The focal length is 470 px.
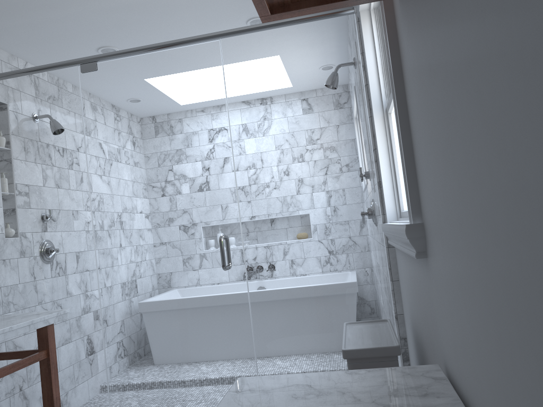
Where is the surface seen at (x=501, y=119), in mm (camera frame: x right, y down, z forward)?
(272, -99, 556)

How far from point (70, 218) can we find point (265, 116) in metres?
3.26

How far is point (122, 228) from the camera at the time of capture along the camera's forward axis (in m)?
6.24

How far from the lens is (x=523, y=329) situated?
0.57m

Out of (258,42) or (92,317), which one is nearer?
(92,317)

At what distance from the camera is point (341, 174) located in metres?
6.98

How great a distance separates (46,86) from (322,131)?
13.2ft

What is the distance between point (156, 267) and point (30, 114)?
264 centimetres

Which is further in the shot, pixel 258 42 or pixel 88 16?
pixel 258 42

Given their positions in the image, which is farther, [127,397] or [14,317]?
[127,397]

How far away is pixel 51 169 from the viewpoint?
5.99 meters

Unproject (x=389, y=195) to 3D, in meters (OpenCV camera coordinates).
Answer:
(0.55, -0.04, 2.18)

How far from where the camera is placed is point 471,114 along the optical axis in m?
0.68

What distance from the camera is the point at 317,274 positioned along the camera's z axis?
6304 millimetres

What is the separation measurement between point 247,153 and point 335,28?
7.29ft

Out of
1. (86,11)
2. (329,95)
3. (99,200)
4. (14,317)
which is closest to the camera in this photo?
(14,317)

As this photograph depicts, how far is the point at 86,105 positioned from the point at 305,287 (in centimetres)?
414

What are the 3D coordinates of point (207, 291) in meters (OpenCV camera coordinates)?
(-0.84, 1.16, 6.18)

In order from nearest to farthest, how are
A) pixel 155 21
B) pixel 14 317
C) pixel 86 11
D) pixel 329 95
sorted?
pixel 14 317
pixel 86 11
pixel 155 21
pixel 329 95

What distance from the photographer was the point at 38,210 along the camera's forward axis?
561 cm

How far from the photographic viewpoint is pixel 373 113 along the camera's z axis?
7.33ft

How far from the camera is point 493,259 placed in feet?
2.17

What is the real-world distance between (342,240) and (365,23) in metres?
4.55
